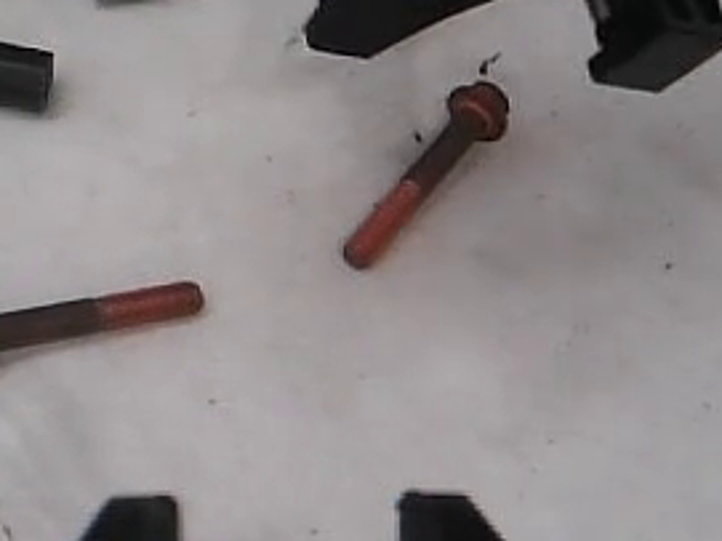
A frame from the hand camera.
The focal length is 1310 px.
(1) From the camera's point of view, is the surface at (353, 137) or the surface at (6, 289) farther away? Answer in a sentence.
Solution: The farther one is the surface at (353, 137).
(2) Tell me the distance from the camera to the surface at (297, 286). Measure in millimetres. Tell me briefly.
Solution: Depth: 365 millimetres.
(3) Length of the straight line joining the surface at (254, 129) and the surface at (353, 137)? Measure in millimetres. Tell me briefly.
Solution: Estimated: 30 millimetres.
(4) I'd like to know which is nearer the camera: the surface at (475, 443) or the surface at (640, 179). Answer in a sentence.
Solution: It's the surface at (475, 443).
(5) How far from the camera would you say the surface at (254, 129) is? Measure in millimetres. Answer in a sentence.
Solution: Its depth is about 387 millimetres.
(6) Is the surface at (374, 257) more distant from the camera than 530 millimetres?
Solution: No.
